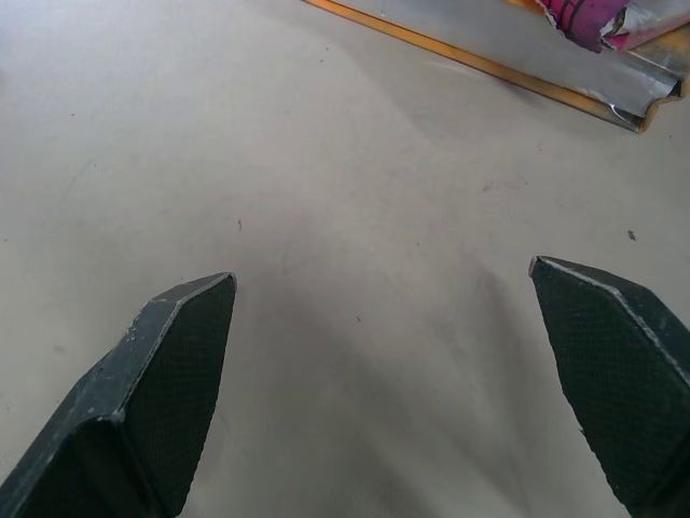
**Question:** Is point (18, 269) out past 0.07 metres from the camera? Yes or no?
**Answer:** yes

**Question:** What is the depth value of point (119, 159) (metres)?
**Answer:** 0.144 metres

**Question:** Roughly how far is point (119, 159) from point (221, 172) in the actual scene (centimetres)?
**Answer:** 3.7 centimetres

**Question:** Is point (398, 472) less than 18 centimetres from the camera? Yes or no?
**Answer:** yes

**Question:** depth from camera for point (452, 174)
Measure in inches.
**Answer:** 5.5 inches

